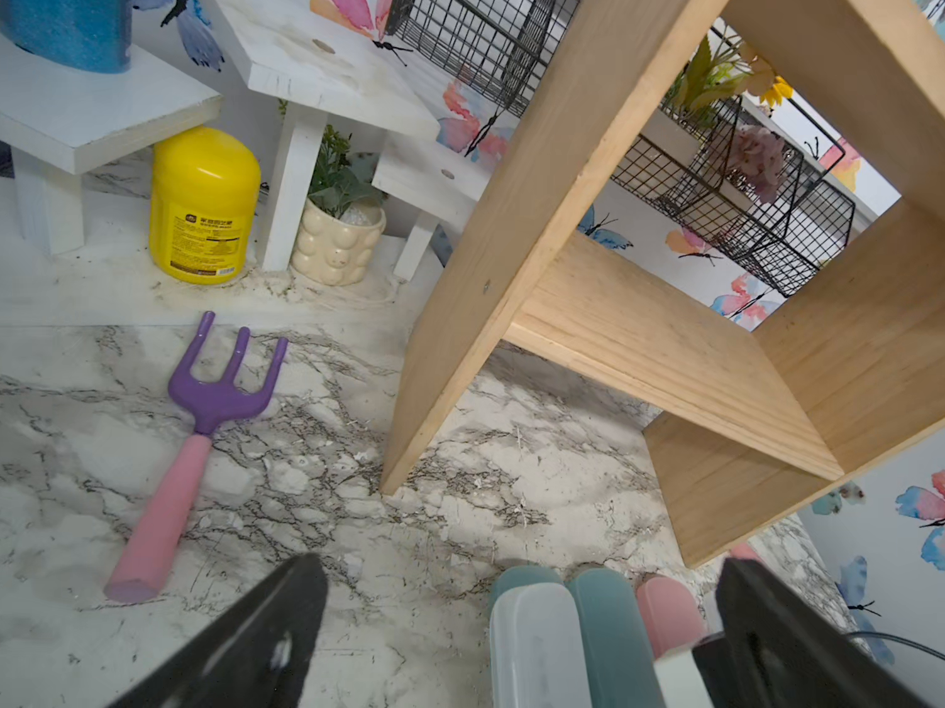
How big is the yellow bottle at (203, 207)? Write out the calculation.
True size ≈ 12.7 cm
Edges: (198, 283), (210, 128)
Apparent size = √((210 - 198)² + (283 - 128)²) = 155 px
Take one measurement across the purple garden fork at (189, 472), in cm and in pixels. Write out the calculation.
True size ≈ 21.0 cm
Edges: (142, 601), (242, 327)
Apparent size = √((242 - 142)² + (601 - 327)²) = 292 px
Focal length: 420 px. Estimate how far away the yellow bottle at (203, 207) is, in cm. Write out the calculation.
Depth = focal length · true size / apparent size = 420 · 12.7 / 155 = 34.4 cm
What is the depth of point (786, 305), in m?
0.518
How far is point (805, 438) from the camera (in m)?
0.402
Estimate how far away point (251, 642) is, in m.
0.071
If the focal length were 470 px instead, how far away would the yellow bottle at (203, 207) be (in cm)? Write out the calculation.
Depth = focal length · true size / apparent size = 470 · 12.7 / 155 = 38.5 cm
